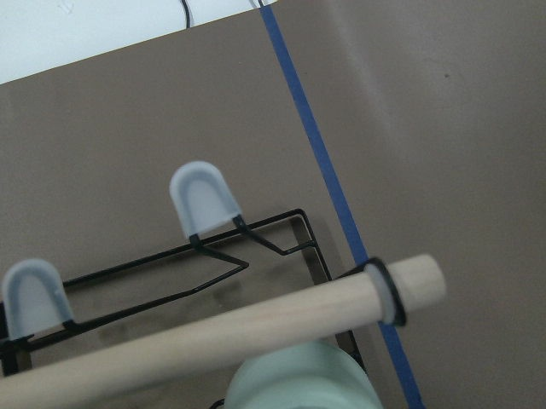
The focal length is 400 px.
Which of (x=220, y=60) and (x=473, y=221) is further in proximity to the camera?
(x=220, y=60)

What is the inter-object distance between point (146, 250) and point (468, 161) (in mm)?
257

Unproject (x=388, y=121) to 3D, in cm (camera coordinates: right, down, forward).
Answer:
(9.2, -6.8, 31.7)

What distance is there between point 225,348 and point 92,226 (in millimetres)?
239

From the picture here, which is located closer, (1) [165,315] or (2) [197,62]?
(1) [165,315]

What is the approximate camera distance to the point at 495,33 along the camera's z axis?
1.091 feet

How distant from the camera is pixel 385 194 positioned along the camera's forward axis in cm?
30.2

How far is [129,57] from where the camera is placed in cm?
34.4

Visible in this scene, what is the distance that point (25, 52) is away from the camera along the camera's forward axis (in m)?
0.470

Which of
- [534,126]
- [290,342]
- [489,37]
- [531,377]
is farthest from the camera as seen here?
[489,37]

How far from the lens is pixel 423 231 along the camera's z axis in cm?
29.4

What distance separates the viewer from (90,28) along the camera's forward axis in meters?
0.475

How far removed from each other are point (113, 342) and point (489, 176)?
0.304 metres

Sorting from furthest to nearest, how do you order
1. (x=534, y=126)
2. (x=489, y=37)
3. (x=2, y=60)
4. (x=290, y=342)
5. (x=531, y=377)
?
(x=2, y=60)
(x=489, y=37)
(x=534, y=126)
(x=531, y=377)
(x=290, y=342)

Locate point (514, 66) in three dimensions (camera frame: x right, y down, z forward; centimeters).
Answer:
(19.9, -11.6, 32.4)

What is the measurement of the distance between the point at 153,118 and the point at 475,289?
280mm

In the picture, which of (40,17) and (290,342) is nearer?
(290,342)

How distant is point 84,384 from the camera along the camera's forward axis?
0.346 feet

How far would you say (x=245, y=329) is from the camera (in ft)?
0.351

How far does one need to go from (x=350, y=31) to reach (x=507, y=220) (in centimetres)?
19.9

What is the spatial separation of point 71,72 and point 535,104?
0.387m

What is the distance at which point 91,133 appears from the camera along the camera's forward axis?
0.327 m

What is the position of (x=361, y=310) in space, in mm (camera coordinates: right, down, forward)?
(24, 28, 107)
